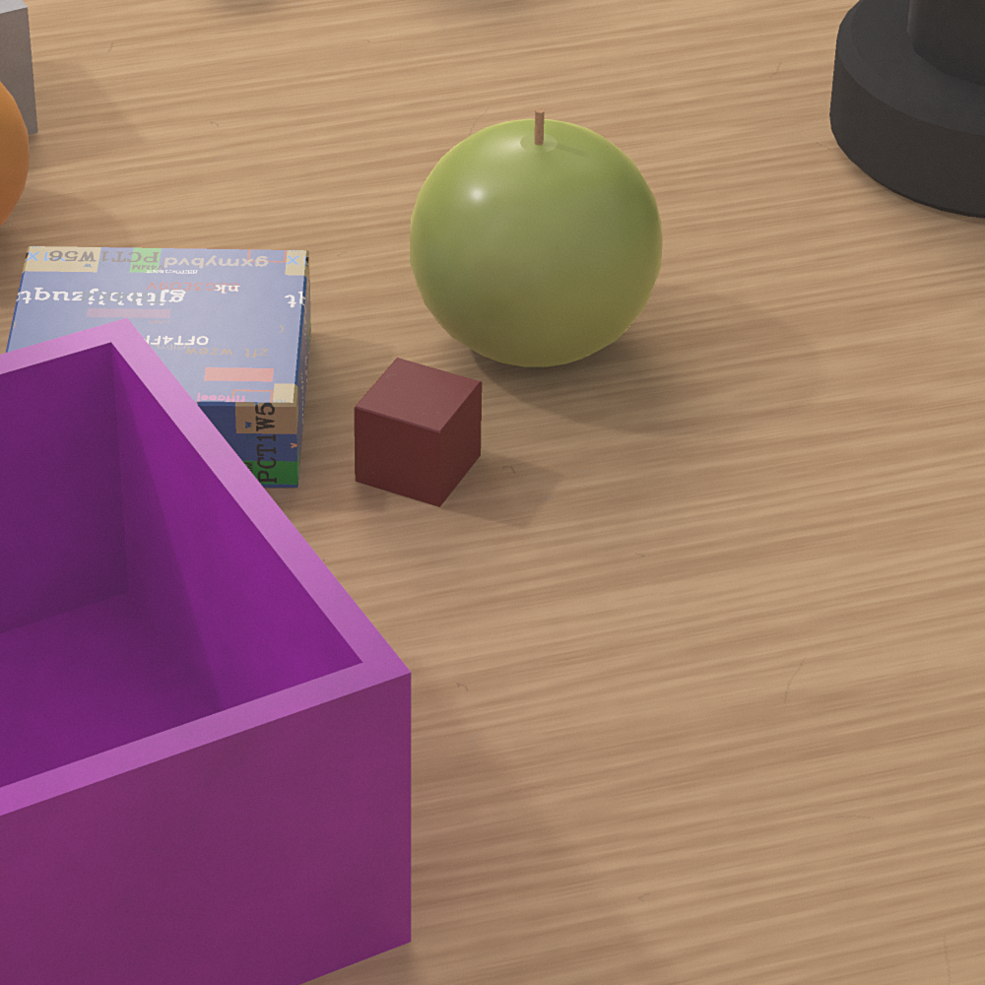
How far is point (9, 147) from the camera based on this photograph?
2.994 feet

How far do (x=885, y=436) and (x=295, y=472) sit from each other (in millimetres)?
162

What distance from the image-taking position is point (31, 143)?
985mm

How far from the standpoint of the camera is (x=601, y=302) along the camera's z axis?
33.99 inches

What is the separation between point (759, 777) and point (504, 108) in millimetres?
311

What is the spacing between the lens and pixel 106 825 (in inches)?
25.68

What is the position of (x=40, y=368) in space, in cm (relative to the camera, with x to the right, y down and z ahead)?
(-10.7, -2.9, 75.8)

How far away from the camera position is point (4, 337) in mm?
904

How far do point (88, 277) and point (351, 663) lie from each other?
233 mm

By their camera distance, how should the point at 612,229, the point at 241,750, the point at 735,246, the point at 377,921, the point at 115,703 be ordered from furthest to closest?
the point at 735,246
the point at 612,229
the point at 115,703
the point at 377,921
the point at 241,750

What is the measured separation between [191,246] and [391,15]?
0.15m

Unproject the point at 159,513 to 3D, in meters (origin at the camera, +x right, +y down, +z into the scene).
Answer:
(-0.080, 0.005, 0.770)

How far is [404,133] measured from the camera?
0.99m

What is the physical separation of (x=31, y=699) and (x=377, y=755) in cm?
13.1

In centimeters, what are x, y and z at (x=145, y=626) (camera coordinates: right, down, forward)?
(-8.7, 3.4, 80.1)

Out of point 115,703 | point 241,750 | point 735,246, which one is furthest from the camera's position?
point 735,246

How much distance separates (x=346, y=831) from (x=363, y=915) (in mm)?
28

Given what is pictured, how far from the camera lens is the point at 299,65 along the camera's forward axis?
40.33 inches

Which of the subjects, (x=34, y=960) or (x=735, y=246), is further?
(x=735, y=246)

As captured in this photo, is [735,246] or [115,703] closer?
[115,703]

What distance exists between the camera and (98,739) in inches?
30.24

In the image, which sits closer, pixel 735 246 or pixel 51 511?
pixel 51 511

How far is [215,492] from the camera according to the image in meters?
0.73
